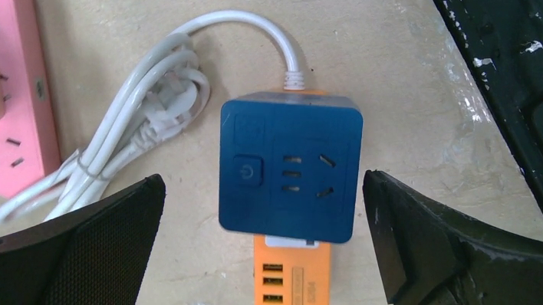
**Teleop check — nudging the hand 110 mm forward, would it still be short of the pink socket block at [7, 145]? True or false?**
false

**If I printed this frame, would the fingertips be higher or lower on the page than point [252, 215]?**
In the frame, the fingertips appear higher than point [252, 215].

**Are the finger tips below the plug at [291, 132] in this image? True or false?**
True.

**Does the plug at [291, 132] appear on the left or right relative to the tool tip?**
The plug at [291, 132]? right.

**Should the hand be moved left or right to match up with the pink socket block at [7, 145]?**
Pretty sure it's left.

